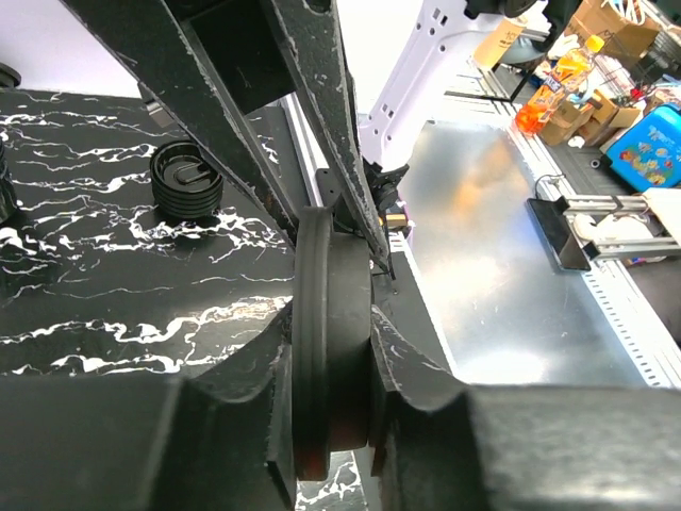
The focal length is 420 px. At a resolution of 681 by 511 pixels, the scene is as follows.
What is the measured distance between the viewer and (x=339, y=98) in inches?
4.69

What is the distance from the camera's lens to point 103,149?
573mm

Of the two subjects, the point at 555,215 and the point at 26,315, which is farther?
the point at 555,215

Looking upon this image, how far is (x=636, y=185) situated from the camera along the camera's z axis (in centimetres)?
254.4

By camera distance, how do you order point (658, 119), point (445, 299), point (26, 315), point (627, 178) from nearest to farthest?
point (26, 315)
point (445, 299)
point (658, 119)
point (627, 178)

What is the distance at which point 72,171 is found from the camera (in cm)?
53.9

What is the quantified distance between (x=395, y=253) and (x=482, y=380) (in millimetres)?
216

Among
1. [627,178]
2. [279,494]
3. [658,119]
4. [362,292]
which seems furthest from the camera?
[627,178]

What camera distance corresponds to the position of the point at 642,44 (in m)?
2.886

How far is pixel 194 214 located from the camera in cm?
54.0

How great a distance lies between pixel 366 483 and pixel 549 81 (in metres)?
0.853

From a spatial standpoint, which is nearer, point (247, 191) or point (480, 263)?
point (247, 191)

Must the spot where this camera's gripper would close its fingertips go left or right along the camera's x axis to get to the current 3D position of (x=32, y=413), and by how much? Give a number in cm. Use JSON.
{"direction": "left", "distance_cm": 2.2}

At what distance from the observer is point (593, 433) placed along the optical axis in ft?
0.102

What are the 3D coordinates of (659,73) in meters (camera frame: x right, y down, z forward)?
(2.121, -1.239, 2.747)

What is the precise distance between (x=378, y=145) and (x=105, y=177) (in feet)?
1.201

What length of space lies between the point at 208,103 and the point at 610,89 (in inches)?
128.07

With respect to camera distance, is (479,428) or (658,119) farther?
(658,119)

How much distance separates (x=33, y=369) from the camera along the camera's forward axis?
40.7 centimetres

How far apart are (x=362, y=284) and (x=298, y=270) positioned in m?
0.020

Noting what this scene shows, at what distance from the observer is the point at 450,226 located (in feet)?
2.311

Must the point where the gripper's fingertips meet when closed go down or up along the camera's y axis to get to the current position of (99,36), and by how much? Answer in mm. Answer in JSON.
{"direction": "up", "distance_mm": 72}

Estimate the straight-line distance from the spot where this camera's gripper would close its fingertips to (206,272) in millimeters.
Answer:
409

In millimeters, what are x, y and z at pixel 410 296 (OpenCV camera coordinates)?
(97, 53, 592)

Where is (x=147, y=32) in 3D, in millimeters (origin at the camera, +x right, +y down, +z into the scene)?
(-47, -55, 100)

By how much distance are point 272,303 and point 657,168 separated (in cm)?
278.7

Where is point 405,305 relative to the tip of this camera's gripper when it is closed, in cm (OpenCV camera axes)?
(9.1, 4.5, 43.3)
